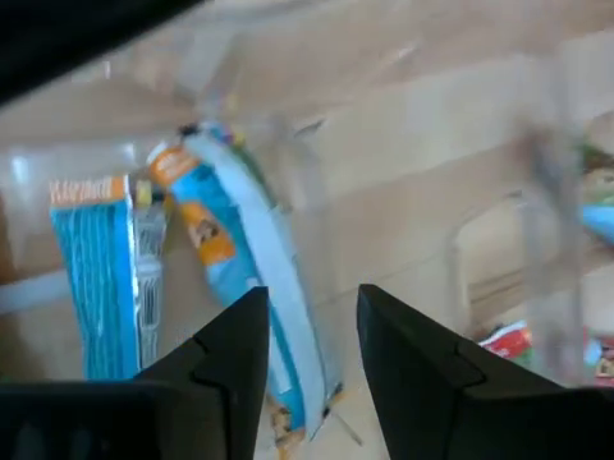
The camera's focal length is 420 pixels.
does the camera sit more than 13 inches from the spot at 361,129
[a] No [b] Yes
[a] No

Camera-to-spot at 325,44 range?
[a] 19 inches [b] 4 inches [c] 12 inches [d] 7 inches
[d] 7 inches

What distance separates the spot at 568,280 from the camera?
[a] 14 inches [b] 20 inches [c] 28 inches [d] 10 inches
[d] 10 inches

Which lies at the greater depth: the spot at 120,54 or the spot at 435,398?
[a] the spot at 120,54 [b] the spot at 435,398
[a] the spot at 120,54

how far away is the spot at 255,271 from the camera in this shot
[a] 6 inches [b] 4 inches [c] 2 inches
[a] 6 inches

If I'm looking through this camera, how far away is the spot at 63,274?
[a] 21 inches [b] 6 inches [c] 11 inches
[b] 6 inches

